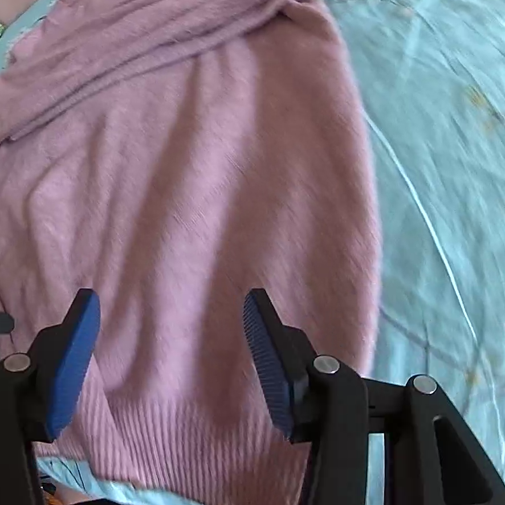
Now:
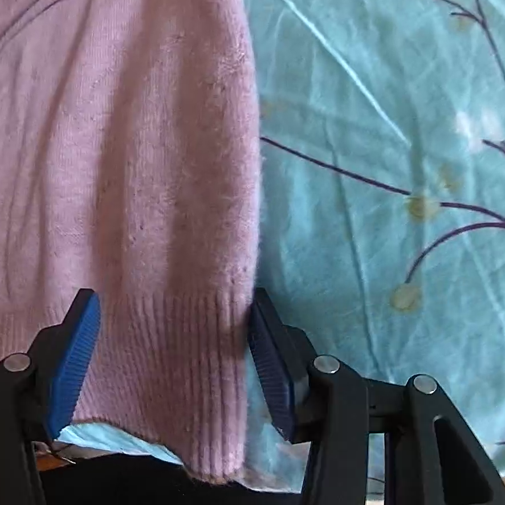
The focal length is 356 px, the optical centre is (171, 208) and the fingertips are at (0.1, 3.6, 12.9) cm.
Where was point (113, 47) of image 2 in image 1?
[227, 161]
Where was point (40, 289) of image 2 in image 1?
[134, 384]
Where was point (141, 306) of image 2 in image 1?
[250, 421]
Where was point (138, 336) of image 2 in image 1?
[241, 441]
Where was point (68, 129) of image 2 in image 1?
[181, 240]
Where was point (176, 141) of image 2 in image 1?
[308, 300]
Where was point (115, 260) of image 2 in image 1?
[222, 375]
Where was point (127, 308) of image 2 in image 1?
[235, 419]
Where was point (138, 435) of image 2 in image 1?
out of view
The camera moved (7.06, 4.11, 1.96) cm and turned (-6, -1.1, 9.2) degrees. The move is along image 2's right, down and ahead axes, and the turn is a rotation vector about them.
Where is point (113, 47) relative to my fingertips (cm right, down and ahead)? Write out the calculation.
In image 1: (227, 161)
Lens distortion: large, but it mostly cancels out here
Corrected for the turn = (227, 161) rotated by (6, 1.1, -9.2) degrees = (224, 113)
Shift in x = 224 - 113 = 111 px
Pixels from centre = 224 - 171 = 53 px
Depth = (focal length · move right - pixels from centre · move ahead) / shift = (356 · 7.06 - 53 · 1.96) / 111 = (2513.36 - 103.88) / 111 = 2409.48 / 111 = 21.7 cm
Right of the camera ≈ -3.9 cm
Down from the camera ≈ -10.7 cm
From the fingertips = (right, down, depth) - fingertips = (-3.9, -10.7, 21.7) - (0.1, 3.6, 12.9) = (-4.0, -14.3, 8.8) cm
Between the fingers? no
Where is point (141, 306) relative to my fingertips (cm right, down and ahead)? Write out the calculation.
In image 1: (250, 421)
Lens distortion: too large to triangulate
Depth by eye ≈ 14.0 cm
Right of the camera = (x - centre x) · depth / focal length = (141 - 171) · 14.0 / 356 = -1.2 cm
Down from the camera = (y - centre y) · depth / focal length = (306 - 208) · 14.0 / 356 = 3.9 cm
From the fingertips = (right, down, depth) - fingertips = (-1.2, 3.9, 14.0) - (0.1, 3.6, 12.9) = (-1.3, 0.3, 1.1) cm
Between the fingers? maybe
